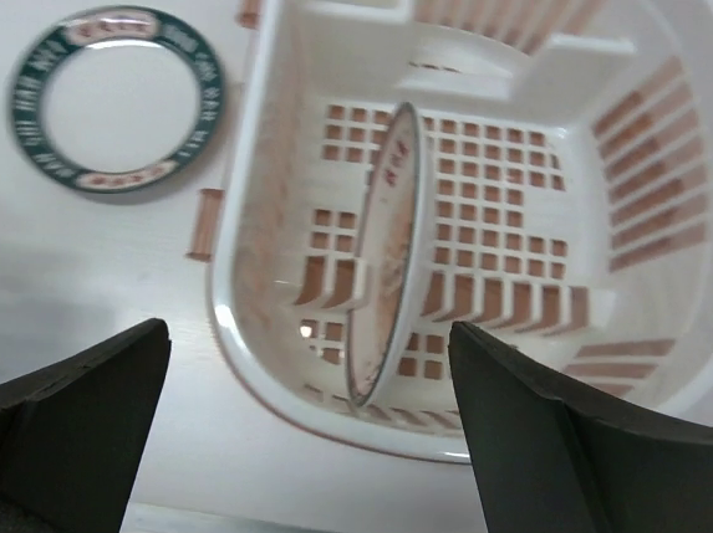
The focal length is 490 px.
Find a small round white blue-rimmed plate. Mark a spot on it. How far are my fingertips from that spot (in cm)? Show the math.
Where the fingertips would meet: at (306, 332), depth ≈ 14.9 cm
Small round white blue-rimmed plate: at (117, 104), depth ≈ 47.4 cm
Ahead = object depth - fingertip depth = 47.4 - 14.9 = 32.5 cm
Right of the fingertips ≈ -19.7 cm
Down from the fingertips ≈ -18.0 cm
Distance = √(ahead² + right² + down²) = √(32.5² + (-19.7)² + (-18.0)²) = 42.1 cm
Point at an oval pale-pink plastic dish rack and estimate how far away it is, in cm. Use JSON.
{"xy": [559, 87], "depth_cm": 42.7}
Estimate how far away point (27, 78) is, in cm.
45.8
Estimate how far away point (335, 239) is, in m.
0.436
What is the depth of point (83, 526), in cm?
9.9
